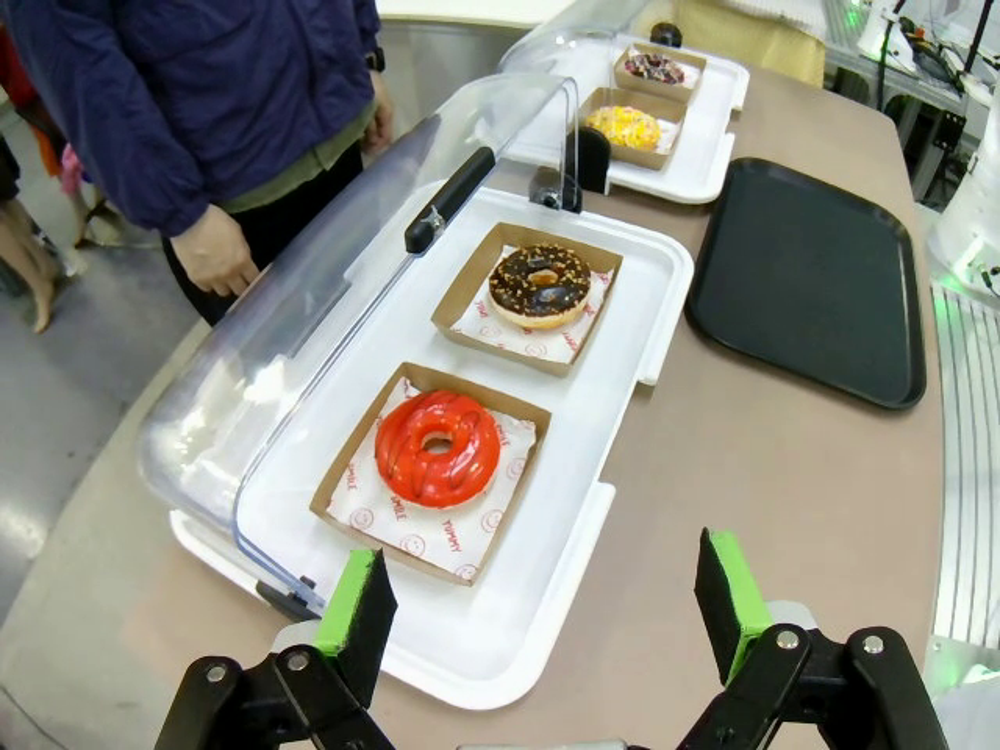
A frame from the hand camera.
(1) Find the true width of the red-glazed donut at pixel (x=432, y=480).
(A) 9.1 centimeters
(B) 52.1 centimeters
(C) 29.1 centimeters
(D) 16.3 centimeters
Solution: A
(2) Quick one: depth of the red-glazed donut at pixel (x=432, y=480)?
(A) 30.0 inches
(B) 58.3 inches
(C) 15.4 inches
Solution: C
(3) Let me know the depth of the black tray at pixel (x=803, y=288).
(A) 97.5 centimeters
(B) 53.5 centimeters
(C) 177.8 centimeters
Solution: B
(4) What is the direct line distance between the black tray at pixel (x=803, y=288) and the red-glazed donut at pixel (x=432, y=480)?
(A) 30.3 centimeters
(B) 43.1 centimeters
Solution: B
